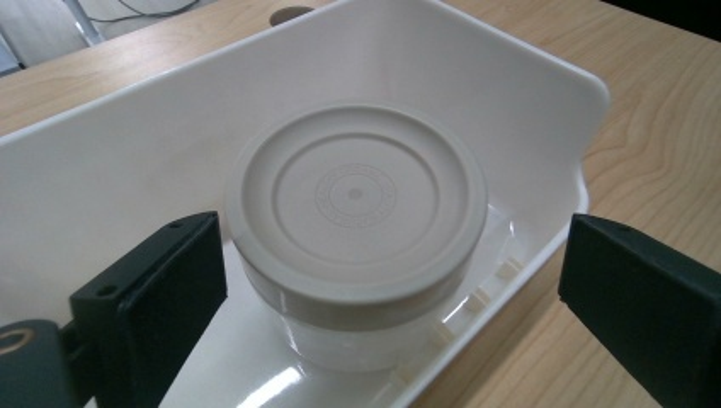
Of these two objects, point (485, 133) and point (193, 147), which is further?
point (485, 133)

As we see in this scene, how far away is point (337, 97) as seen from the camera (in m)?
0.21

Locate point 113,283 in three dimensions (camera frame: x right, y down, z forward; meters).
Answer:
(-0.042, 0.013, 0.062)

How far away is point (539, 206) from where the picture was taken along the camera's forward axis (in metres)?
0.18

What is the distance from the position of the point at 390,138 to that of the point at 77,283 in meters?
0.16

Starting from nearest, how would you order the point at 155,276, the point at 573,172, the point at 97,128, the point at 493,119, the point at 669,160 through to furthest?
the point at 155,276 → the point at 97,128 → the point at 573,172 → the point at 493,119 → the point at 669,160

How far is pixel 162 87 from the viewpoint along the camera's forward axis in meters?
0.15

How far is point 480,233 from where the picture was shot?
102 millimetres

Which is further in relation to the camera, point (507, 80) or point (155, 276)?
point (507, 80)

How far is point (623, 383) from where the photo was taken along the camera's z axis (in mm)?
160

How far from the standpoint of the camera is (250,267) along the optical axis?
0.10 m

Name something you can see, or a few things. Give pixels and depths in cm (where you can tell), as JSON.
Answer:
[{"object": "cream lid", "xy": [356, 199], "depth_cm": 11.5}, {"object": "clear jar", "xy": [357, 230]}]

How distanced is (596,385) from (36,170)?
240mm

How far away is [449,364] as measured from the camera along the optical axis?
0.17 meters

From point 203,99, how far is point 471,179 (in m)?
0.12

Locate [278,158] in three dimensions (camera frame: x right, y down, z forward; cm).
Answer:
(-2.7, -1.5, 12.1)

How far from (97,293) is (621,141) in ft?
0.98

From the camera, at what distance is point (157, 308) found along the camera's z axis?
2.59 inches
